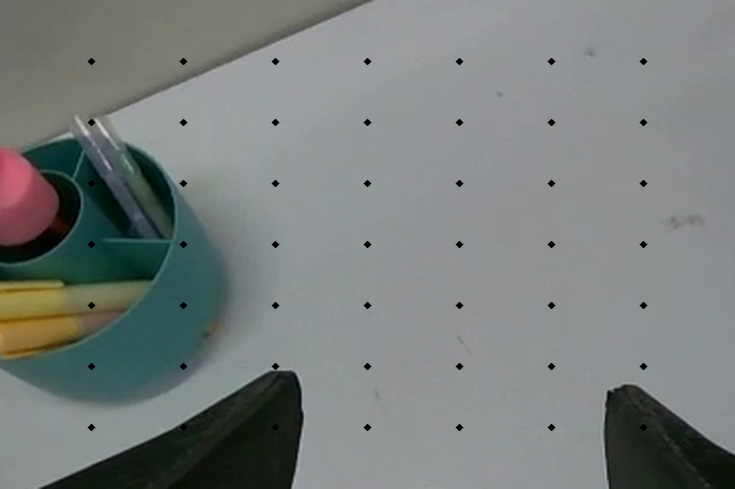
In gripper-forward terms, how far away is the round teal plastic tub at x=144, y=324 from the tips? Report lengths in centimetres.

18.8

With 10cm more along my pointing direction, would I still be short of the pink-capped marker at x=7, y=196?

Yep

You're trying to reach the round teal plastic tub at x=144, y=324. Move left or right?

left

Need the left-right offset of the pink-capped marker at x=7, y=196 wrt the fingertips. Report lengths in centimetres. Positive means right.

-23.5

